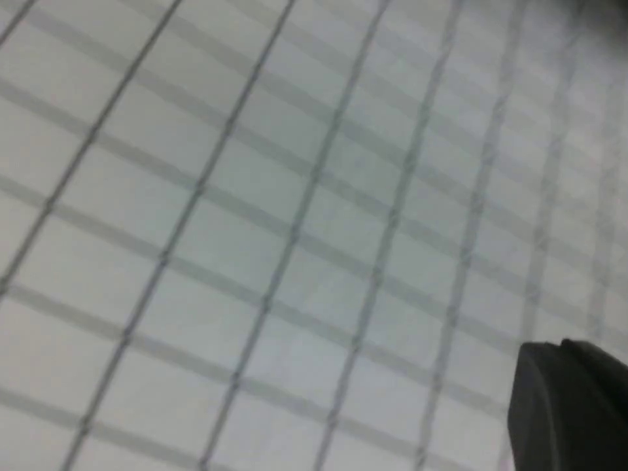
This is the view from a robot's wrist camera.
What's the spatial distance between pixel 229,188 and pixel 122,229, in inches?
2
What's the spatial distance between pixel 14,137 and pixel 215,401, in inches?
5
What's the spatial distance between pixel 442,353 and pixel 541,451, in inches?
8
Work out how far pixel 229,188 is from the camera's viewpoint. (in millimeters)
268
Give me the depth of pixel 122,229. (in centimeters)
24
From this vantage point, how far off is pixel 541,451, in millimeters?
94
